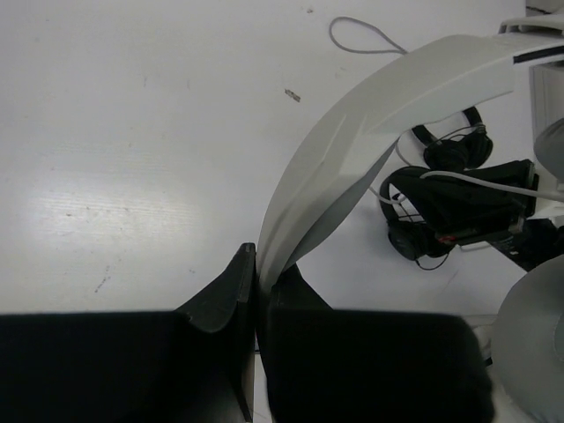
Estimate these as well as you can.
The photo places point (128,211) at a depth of 508 millimetres.
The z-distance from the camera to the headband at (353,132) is 84 millimetres.
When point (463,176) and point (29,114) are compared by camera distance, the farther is point (29,114).
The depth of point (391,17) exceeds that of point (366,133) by 592 millimetres.
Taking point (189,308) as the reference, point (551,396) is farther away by 73 millimetres.
